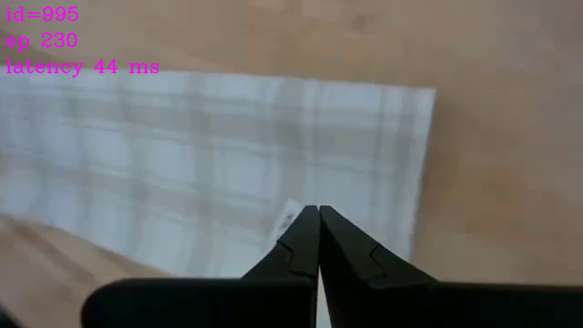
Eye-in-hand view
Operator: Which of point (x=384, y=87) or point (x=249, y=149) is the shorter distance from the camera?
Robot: point (x=384, y=87)
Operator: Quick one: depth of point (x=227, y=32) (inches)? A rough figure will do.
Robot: 9 in
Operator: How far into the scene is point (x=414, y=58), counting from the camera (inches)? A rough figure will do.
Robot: 7 in
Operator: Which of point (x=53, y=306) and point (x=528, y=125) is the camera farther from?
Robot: point (x=53, y=306)
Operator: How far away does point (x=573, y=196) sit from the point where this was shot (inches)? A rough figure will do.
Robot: 6 in
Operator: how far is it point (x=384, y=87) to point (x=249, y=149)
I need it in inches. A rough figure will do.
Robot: 4 in
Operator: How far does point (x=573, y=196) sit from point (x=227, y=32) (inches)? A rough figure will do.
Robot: 10 in
